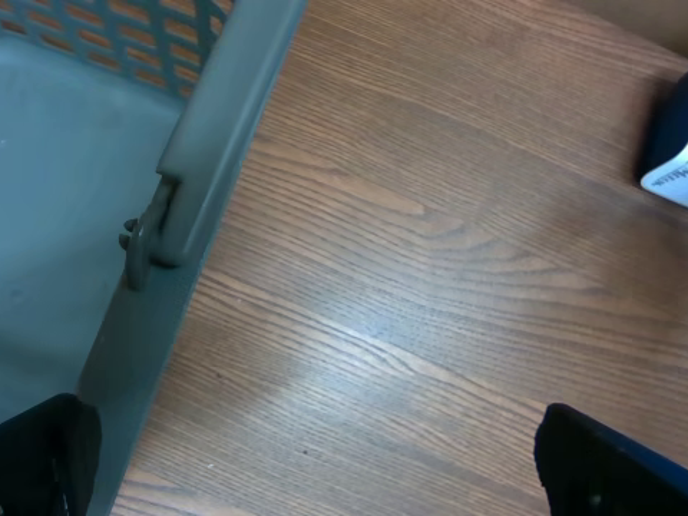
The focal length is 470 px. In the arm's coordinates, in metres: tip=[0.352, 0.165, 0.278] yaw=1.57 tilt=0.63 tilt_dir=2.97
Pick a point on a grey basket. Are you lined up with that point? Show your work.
Grey basket: pixel (32, 101)
Spot straight below the gripper: (266, 357)
Gap right in the picture ~ -0.197 m
Gap up in the picture ~ 0.205 m
Picture right, in the arm's axes = (cos(yaw), sin(yaw)) = (cos(1.57), sin(1.57)) = (0.001, 1.000)
Picture up, in the arm's axes = (-sin(yaw), cos(yaw)) = (-1.000, 0.001)
Move = gap right * picture right + gap up * picture up = -0.197 * (0.001, 1.000) + 0.205 * (-1.000, 0.001) = (-0.205, -0.197) m
Target = tip + move = (0.352, 0.165) + (-0.205, -0.197) = (0.147, -0.032) m
Distance to move = sqrt((-0.205)**2 + (-0.197)**2) = 0.284 m
Lined up (within 0.02 m)? 0.284 >= 0.02, so no
